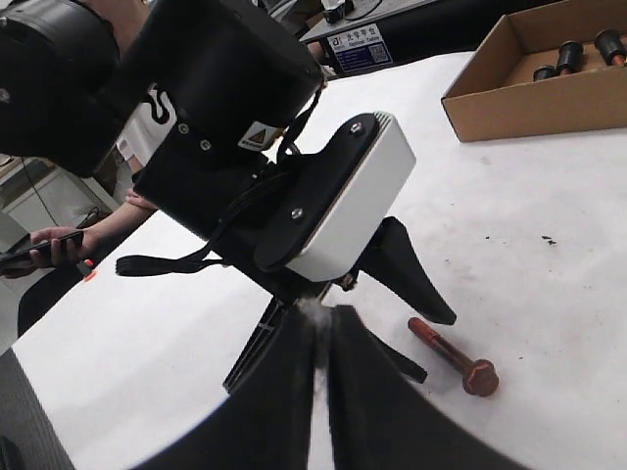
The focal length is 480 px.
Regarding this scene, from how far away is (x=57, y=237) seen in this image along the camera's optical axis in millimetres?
934

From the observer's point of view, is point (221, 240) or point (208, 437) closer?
point (208, 437)

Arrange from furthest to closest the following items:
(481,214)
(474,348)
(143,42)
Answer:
(481,214), (474,348), (143,42)

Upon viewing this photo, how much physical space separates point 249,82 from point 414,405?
15.6 cm

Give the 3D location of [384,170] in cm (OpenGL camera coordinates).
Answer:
(2.4, 1.6, -17.5)

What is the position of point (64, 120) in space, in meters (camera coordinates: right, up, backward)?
(-0.111, 0.041, -0.210)

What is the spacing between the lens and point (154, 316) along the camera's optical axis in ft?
1.624

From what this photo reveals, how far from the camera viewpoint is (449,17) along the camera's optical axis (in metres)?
0.627

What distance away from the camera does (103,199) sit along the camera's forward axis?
230.7 centimetres

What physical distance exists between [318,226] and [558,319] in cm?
16.6

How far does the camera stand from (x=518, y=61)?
48.9 centimetres

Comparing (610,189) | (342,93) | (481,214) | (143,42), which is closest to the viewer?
(143,42)

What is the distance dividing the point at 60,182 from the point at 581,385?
2.728 meters

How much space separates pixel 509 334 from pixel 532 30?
0.335m

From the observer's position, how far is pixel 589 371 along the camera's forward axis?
0.759 ft

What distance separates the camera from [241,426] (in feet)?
0.226

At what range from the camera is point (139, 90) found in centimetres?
21.6

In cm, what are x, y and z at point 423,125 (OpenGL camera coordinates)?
(10.9, 9.3, -50.3)

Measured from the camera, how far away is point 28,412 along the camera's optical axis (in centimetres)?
48.2

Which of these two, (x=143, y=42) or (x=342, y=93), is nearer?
(x=143, y=42)

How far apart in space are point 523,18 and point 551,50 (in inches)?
1.64

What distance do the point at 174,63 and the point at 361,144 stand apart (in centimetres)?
9.4
